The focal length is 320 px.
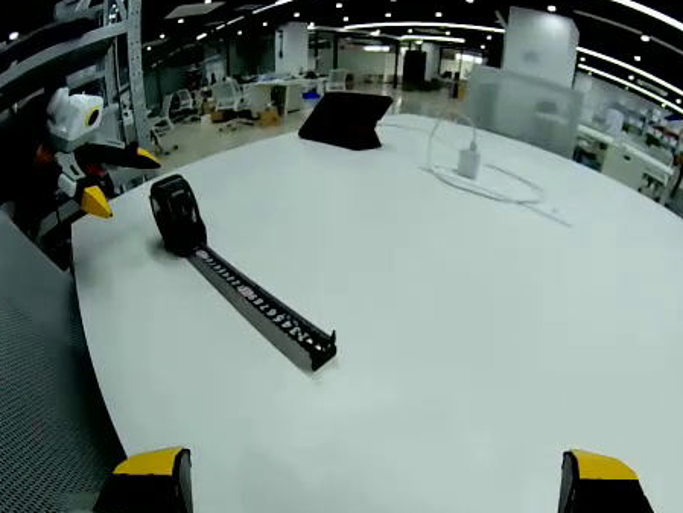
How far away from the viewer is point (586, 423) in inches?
6.38

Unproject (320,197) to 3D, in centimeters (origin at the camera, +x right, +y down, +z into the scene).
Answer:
(-3.2, -8.7, 46.4)

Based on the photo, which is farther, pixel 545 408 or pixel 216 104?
pixel 216 104

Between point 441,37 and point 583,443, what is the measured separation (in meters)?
6.69

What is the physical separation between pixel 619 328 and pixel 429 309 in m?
0.22

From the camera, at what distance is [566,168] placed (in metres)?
0.71

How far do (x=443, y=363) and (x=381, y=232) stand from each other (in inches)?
7.60

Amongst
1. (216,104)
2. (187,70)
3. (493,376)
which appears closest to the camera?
(493,376)

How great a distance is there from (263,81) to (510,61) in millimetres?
3646

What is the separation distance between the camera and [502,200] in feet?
1.56

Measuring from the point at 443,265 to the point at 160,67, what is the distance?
20.088ft

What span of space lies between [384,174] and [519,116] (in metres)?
0.85

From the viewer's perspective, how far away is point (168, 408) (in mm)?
191

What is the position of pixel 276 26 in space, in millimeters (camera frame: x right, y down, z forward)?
(-1361, -4433, 4958)

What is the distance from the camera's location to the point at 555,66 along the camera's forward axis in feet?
10.96

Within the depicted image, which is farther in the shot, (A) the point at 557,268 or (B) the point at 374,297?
(A) the point at 557,268

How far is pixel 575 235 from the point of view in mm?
393

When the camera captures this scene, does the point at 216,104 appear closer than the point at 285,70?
Yes

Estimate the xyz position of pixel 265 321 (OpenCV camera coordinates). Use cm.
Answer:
(-6.2, 5.1, 25.0)

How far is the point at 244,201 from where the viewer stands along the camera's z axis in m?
0.46

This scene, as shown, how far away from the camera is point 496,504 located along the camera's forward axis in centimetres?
13.0

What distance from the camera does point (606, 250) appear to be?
363 mm

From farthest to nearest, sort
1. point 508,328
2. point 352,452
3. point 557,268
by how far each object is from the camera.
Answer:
point 557,268 → point 508,328 → point 352,452
